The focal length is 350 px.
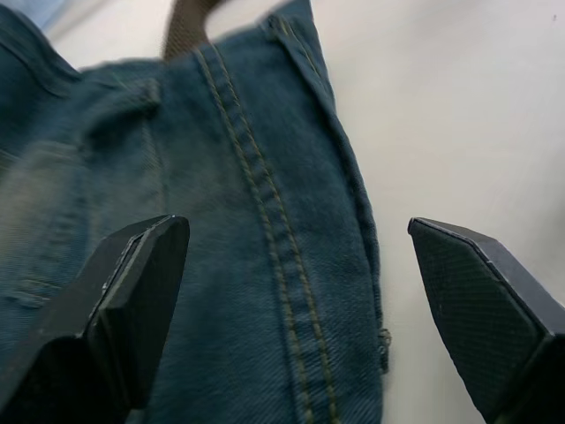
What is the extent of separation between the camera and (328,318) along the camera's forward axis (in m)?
0.101

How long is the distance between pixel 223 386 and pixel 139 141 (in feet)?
0.406

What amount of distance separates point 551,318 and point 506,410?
0.068ft

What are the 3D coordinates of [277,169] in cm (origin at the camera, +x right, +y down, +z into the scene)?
(-0.2, -1.6, 13.3)

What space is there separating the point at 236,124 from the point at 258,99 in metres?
0.014

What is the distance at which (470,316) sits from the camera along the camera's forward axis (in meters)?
0.072

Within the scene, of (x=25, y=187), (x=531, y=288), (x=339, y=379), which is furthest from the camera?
(x=25, y=187)

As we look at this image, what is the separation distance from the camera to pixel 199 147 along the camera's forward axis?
0.505 feet

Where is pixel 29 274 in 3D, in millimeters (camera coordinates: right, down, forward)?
(-111, 28, 151)

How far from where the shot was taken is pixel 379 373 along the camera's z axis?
0.322 feet

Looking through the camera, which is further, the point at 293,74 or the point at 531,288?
the point at 293,74

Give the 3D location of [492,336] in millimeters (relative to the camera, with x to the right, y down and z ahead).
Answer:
(40, 24, 65)

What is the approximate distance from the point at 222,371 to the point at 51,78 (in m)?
0.214

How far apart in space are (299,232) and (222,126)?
0.207 feet

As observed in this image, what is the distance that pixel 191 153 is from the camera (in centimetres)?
15.5

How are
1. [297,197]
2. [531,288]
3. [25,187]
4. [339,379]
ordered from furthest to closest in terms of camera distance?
[25,187], [297,197], [339,379], [531,288]

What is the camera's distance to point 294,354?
97 millimetres

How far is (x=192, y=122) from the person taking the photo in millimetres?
161

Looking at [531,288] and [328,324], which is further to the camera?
[328,324]

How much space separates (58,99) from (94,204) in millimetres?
91

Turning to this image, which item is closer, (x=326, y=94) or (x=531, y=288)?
(x=531, y=288)

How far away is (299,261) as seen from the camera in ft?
0.366

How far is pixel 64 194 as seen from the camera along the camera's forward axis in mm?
173
